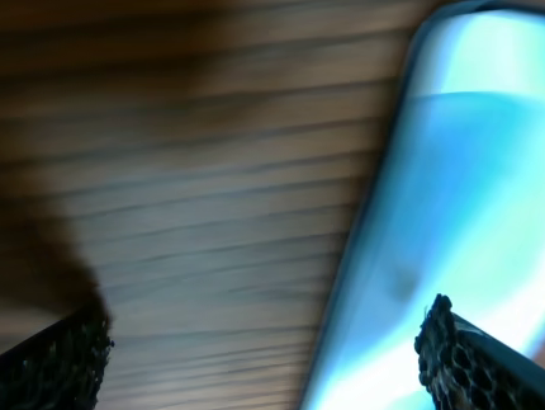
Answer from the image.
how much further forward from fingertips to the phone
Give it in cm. Estimated 1.4 cm.
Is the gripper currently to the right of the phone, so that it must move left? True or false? false
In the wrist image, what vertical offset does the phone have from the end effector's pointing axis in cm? Approximately 3.6 cm up.
